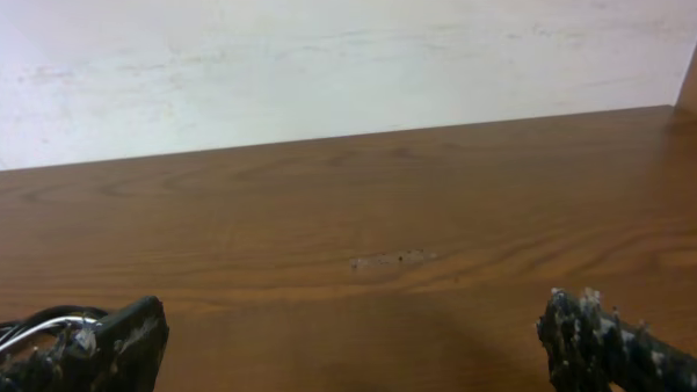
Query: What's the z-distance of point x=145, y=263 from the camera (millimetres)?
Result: I'd say 382 mm.
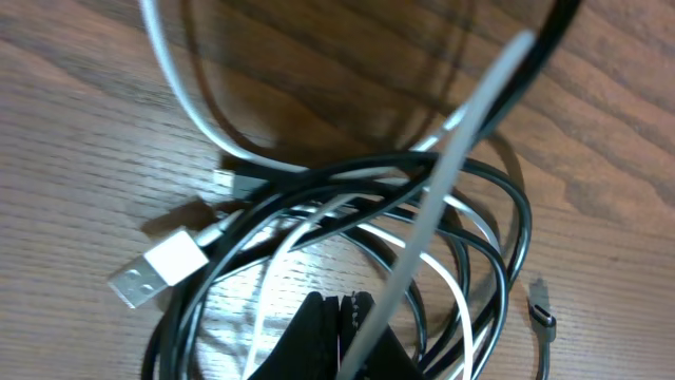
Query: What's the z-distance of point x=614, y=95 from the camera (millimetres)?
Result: I'd say 120 mm.
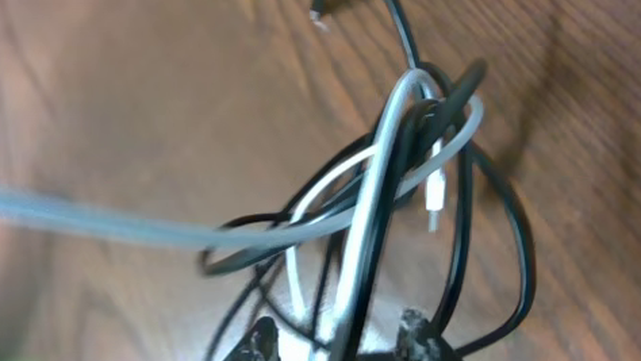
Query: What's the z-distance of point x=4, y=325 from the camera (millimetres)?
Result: I'd say 345 mm.
